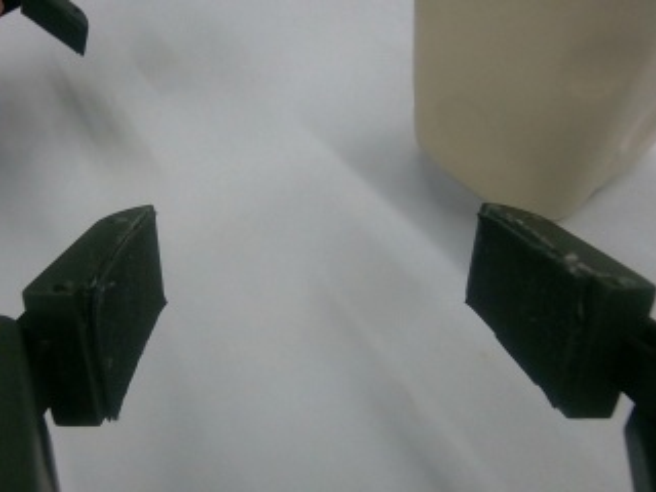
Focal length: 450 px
Measured from the camera, the farther of pixel (37, 214) and pixel (456, 21) is pixel (37, 214).
The depth at pixel (269, 21) is thirty-two centimetres.
The distance of pixel (83, 39) from pixel (37, 214) is about ten centimetres.
Along the camera's viewing axis, pixel (279, 117) is twenty-six centimetres out.
In this photo, of pixel (265, 447) and pixel (60, 93), the more distant one is pixel (60, 93).
The range from the camera to pixel (83, 39) is twenty-four centimetres.
